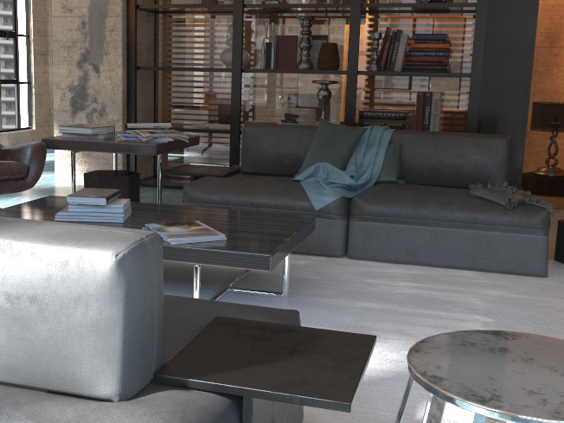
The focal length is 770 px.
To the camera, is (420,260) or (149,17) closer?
(420,260)

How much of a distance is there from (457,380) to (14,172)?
377 centimetres

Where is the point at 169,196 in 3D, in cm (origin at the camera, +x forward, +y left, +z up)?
(624, 93, 12)

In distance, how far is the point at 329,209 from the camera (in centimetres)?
430

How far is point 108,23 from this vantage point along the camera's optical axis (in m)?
6.41

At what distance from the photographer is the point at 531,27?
5747 mm

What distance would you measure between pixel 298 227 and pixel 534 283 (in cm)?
129

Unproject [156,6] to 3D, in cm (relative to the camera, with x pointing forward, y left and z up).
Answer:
(643, 106, 173)

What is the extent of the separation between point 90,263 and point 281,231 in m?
2.02

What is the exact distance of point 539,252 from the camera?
406cm

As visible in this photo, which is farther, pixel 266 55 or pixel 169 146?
pixel 266 55

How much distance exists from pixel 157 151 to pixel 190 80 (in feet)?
8.27

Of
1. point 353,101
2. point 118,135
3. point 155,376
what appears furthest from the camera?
point 353,101

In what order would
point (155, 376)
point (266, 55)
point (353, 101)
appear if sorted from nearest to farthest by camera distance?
point (155, 376) → point (353, 101) → point (266, 55)

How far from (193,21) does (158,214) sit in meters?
3.66

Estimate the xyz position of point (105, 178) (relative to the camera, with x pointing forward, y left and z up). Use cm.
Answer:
(479, 112, 21)

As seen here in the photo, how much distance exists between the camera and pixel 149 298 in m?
1.52

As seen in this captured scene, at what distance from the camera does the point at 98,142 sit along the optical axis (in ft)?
15.5

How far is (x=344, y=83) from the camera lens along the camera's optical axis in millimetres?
6736

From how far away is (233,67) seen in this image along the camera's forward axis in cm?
631

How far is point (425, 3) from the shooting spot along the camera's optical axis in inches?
234

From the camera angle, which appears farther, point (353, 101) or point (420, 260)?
point (353, 101)

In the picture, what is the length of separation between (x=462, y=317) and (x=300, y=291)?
74 centimetres
